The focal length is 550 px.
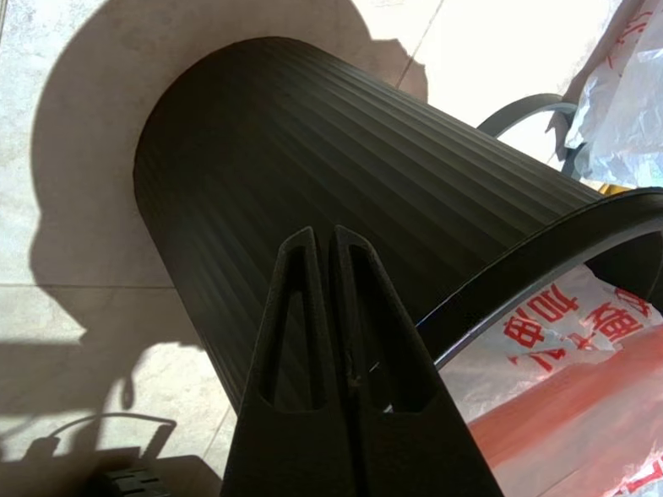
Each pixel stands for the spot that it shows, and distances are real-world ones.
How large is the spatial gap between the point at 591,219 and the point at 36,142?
0.312m

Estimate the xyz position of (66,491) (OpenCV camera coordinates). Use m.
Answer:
(-0.286, 0.263, 0.553)

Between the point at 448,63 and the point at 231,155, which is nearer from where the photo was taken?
the point at 231,155

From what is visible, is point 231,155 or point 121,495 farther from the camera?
point 121,495

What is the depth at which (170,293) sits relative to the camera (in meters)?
0.474

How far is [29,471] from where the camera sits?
50.2cm

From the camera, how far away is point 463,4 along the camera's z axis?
472mm

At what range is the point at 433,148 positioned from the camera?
0.256 m

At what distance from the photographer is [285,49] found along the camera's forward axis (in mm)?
368

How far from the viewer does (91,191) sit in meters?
0.375

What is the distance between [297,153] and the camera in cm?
27.5

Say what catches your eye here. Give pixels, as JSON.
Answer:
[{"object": "bin", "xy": [328, 164]}]

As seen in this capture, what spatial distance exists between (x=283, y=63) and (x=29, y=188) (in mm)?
186

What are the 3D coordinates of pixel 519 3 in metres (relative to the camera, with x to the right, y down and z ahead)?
(0.164, -0.215, 0.509)

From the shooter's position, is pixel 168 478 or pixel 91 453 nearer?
pixel 91 453

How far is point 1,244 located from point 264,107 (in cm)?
20.9

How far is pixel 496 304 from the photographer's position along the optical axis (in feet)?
0.621
